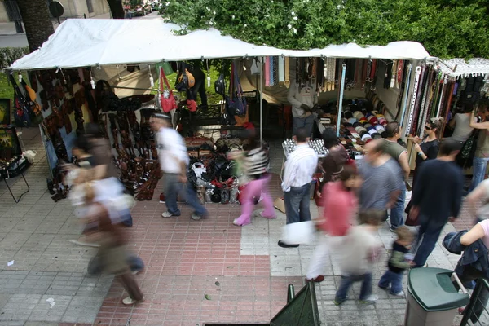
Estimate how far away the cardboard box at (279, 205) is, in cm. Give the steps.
Opposite edges: (279, 197), (281, 212)
True size ≈ 27.2 cm
Apparent size = √((281 − 279)² + (212 − 197)²) = 15 px
Focal length ≈ 390 px
Distance from the camera = focal length × true size ÷ apparent size = 390 × 27.2 ÷ 15 = 707.2 cm
